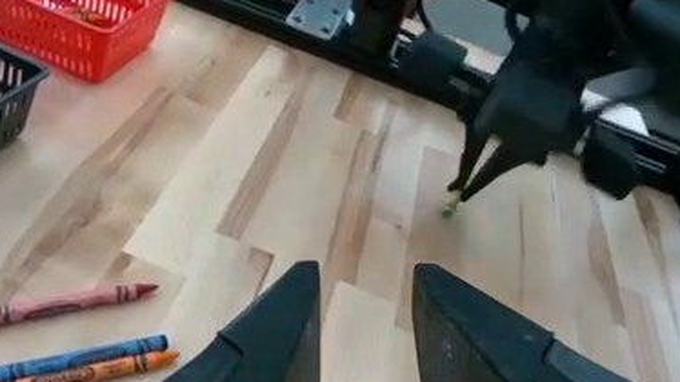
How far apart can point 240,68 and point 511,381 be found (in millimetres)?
508

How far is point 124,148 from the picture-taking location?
0.42m

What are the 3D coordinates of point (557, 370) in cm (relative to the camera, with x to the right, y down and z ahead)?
(2.5, 2.0, 6.8)

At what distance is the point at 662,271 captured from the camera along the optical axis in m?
0.52

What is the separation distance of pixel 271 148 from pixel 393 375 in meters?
0.21

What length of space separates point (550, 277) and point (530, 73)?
16.7 cm

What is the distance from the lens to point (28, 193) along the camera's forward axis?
1.184ft

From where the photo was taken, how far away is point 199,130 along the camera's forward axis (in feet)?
1.51

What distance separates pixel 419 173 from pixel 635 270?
0.655 ft

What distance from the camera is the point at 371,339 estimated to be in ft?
1.20

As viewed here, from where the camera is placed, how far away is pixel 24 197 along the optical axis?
358 mm

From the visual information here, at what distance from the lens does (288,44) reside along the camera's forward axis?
23.71 inches

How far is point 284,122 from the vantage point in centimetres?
50.3

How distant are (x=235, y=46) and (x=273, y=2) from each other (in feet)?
0.30

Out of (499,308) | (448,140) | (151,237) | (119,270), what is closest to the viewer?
(499,308)

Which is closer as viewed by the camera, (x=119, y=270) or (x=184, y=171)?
(x=119, y=270)

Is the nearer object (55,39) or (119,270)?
(119,270)

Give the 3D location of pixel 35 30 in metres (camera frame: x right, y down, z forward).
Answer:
(-0.234, -0.123, 0.439)

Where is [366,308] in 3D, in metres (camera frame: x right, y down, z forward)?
(0.016, 0.075, 0.381)

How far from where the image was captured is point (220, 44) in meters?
0.56

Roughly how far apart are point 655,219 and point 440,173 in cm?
22.8

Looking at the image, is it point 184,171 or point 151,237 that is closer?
point 151,237

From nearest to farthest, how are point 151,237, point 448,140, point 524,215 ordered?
point 151,237 < point 524,215 < point 448,140
